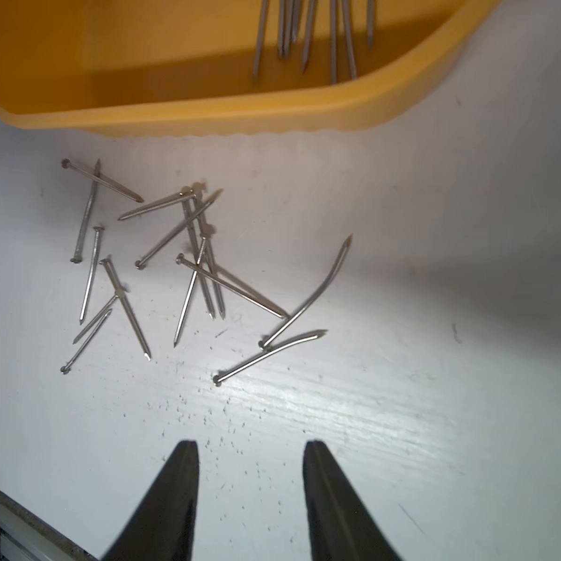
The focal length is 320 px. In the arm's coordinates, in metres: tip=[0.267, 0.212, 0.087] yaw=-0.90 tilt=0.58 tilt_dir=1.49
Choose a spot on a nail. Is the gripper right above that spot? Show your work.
Nail: pixel (318, 334)
Where the gripper would land: (316, 368)
Gap right in the picture ≈ 0.001 m
Gap up in the picture ≈ 0.017 m
Picture right, in the arm's axes = (cos(yaw), sin(yaw)) = (cos(-0.90), sin(-0.90)) = (0.622, -0.783)
Picture up, in the arm's axes = (-sin(yaw), cos(yaw)) = (0.783, 0.622)
Move = gap right × picture right + gap up × picture up = 0.001 × (0.622, -0.783) + 0.017 × (0.783, 0.622) = (0.014, 0.010) m
New position = tip + move = (0.267, 0.212) + (0.014, 0.010) = (0.281, 0.222) m
Distance to move = √(0.014² + 0.010²) = 0.017 m
Lined up (within 0.02 m)? 0.017 < 0.02, so yes
